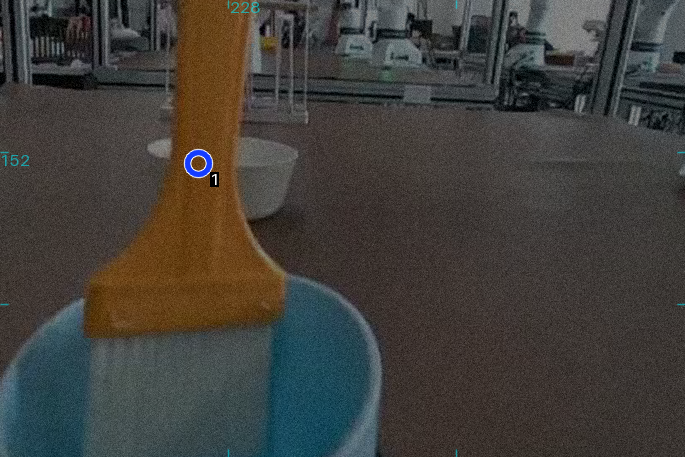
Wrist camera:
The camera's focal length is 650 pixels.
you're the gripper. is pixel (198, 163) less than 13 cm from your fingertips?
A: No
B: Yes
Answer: B
